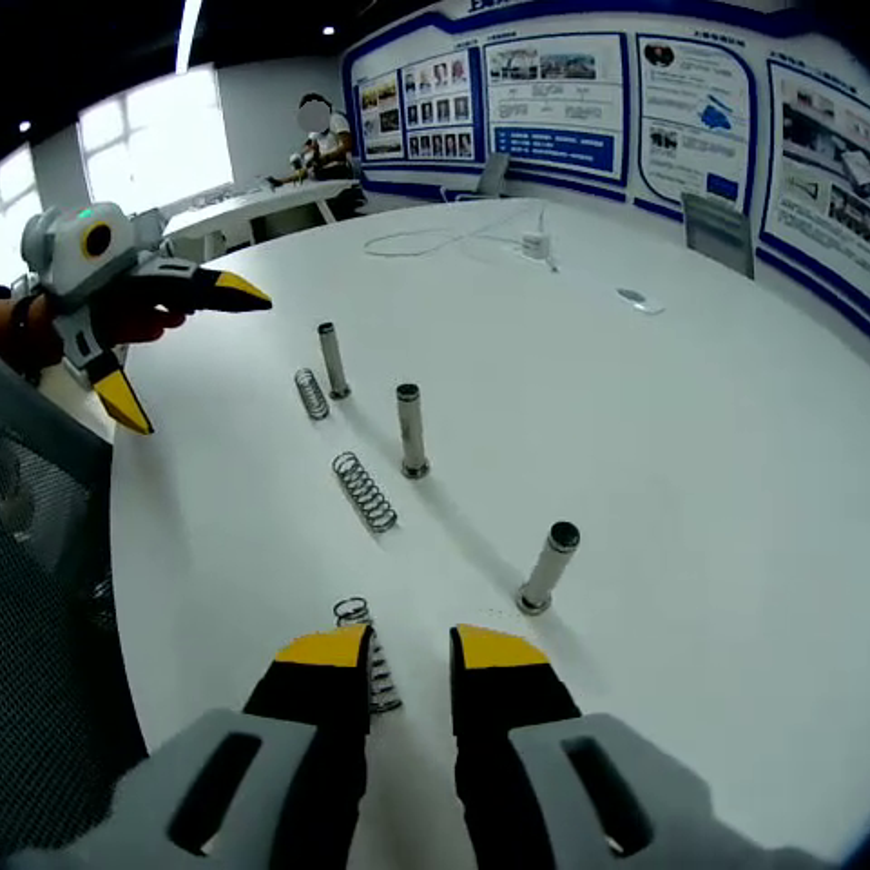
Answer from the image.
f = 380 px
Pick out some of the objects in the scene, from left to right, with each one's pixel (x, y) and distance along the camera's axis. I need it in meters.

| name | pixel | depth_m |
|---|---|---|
| metal spring | [314, 401] | 0.268 |
| metal pin | [339, 388] | 0.276 |
| metal spring | [348, 611] | 0.165 |
| metal spring | [374, 508] | 0.204 |
| metal pin | [415, 464] | 0.216 |
| gray mesh chair | [490, 183] | 2.201 |
| white charger | [535, 245] | 0.486 |
| metal pin | [562, 541] | 0.121 |

